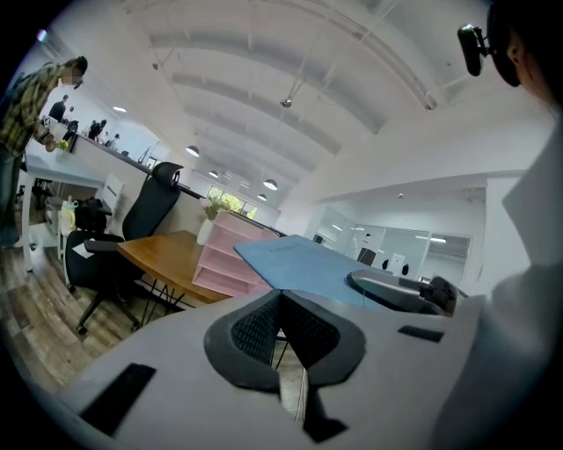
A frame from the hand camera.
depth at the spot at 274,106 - 262.3 cm
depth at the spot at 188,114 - 338.8 cm
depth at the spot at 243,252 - 18.8 cm
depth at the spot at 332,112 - 213.9 cm
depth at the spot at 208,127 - 390.7 cm
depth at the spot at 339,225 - 435.7 cm
